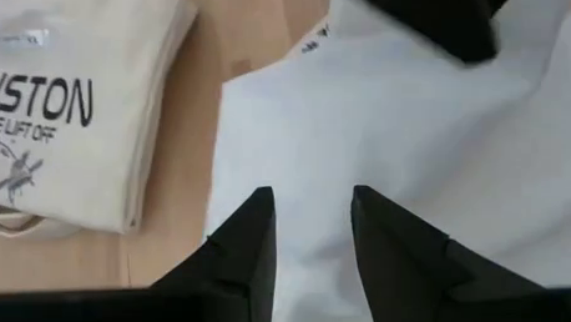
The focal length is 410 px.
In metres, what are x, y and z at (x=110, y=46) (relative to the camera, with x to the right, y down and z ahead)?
(-0.114, -0.074, 0.257)

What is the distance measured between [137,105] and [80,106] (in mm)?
52

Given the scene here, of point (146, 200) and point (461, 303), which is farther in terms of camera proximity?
point (146, 200)

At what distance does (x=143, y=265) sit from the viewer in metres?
0.252

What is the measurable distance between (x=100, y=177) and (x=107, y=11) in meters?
0.112

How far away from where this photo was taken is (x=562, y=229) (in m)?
0.185

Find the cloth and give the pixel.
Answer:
(431,170)

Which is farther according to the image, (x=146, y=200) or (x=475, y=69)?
(x=146, y=200)

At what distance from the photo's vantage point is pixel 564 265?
0.598ft

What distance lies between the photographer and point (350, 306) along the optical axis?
197 mm

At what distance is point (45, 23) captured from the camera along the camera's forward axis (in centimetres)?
28.7

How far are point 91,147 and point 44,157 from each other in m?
0.047

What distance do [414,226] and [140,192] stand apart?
20.0cm

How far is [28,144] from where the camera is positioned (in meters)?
0.283

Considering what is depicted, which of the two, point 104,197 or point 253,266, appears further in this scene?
point 104,197

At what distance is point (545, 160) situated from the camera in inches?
7.61

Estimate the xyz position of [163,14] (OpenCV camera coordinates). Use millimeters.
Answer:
(-76, -92, 247)

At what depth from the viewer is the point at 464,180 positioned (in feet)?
0.660
